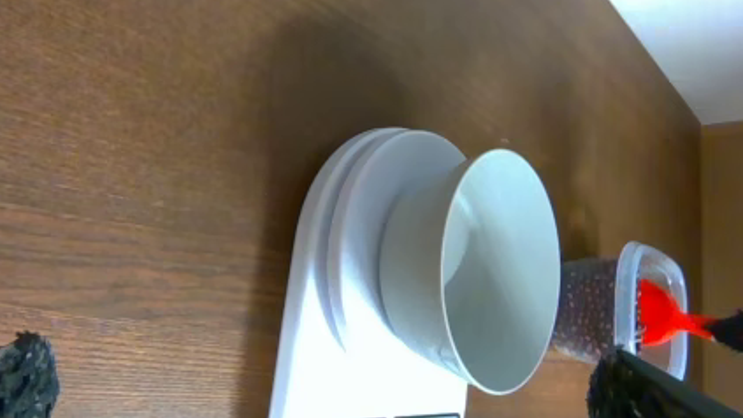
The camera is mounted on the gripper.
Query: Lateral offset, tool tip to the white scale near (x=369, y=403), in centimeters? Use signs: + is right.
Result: 1.9
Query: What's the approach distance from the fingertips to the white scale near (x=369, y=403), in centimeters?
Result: 14.4
